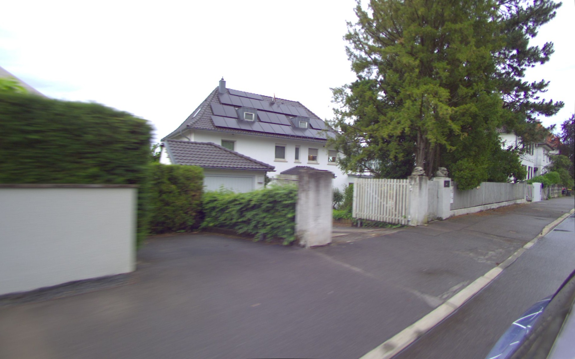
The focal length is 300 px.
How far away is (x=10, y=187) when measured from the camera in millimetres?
3258

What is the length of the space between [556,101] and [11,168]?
20.4 meters

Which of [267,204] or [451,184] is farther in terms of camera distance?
[451,184]

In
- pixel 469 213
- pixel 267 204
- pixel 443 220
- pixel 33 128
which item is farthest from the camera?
pixel 469 213

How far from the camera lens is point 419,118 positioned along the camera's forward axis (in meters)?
9.75

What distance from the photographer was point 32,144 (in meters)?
3.65

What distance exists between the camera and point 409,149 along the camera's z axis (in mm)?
11878

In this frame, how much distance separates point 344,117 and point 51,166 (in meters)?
11.2

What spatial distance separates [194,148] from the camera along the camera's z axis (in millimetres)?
14680

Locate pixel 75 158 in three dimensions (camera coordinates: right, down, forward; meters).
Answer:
(-2.73, -0.22, 3.89)

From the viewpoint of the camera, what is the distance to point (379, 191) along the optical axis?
9374mm

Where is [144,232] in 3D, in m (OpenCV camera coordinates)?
(-4.38, 1.70, 9.34)

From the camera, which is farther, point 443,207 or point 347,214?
point 347,214

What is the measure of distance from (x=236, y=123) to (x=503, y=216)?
1778cm

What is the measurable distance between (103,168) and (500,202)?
17.2m

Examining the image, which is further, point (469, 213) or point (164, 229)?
point (469, 213)

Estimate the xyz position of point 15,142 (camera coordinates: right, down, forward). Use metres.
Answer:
(-3.19, -0.38, 3.54)

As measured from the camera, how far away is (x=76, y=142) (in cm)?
389

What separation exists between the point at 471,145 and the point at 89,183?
11203 mm

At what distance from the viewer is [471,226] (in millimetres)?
8648

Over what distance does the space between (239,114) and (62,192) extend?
71.9ft

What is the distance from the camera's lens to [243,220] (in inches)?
313

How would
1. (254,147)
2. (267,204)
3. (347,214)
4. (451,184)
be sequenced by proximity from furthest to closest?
(254,147) > (347,214) > (451,184) > (267,204)
